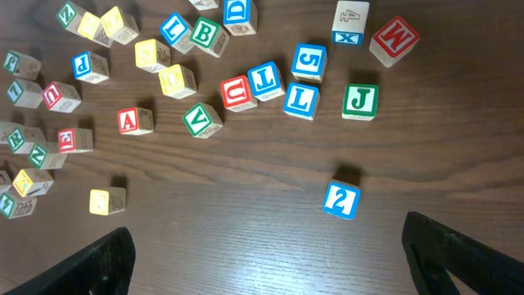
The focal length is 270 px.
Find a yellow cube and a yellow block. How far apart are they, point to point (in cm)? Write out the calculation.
Yellow cube: pixel (177, 77), depth: about 30.8 cm
Yellow block: pixel (90, 24), depth: about 34.7 cm
Difference in the image plane: about 15.1 cm
Depth difference = 34.7 - 30.8 = 3.9 cm
Straight-line distance = sqrt(difference in the image plane^2 + depth difference^2) = sqrt(15.1^2 + 3.9^2) = 15.6 cm
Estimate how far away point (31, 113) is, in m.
0.418
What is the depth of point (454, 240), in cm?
7.1
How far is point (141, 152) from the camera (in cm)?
35.5
